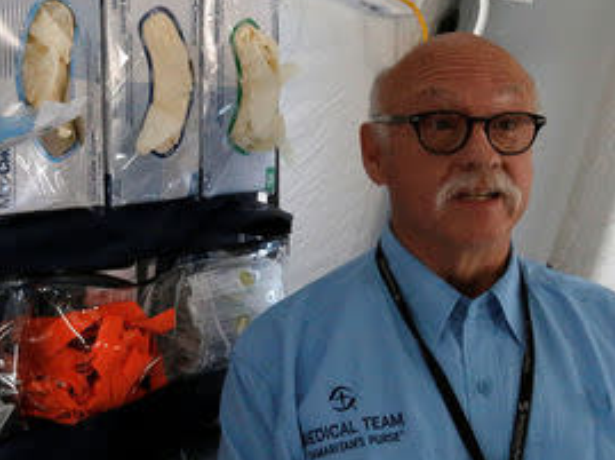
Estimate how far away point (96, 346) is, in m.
0.851
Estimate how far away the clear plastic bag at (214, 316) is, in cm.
103.3
